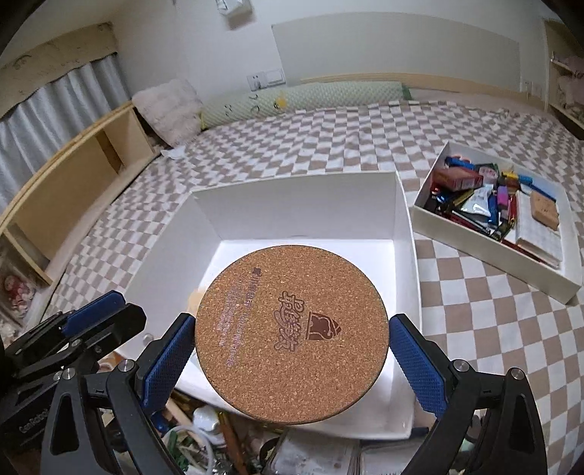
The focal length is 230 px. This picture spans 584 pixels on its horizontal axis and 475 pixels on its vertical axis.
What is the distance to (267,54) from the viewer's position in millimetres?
793

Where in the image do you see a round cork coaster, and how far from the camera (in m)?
(291, 330), 0.100 m

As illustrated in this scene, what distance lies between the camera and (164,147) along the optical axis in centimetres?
88.1

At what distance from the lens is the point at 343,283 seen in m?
0.117

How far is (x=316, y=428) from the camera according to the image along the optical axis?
0.103 meters

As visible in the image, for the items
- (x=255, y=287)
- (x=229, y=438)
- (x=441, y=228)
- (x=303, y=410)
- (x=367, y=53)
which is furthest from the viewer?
(x=367, y=53)

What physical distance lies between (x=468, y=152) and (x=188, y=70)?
1.196 meters

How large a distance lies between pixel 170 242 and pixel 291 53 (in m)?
0.938

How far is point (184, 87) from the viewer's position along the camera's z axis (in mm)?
864

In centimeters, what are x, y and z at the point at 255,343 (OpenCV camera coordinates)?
(-1.6, 4.7, 9.6)

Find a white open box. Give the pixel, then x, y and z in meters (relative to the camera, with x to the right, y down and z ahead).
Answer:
[303, 212], at (0.016, -0.035, 0.328)

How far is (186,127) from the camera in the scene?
854 millimetres

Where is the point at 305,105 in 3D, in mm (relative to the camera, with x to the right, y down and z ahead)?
(53, -518, 817)

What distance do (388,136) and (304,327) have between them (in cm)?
61.0

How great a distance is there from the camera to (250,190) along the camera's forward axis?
12.62 inches

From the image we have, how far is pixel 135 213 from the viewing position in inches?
23.20

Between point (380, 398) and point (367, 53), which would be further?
point (367, 53)

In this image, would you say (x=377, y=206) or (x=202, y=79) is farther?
(x=202, y=79)

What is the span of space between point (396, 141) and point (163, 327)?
636 millimetres
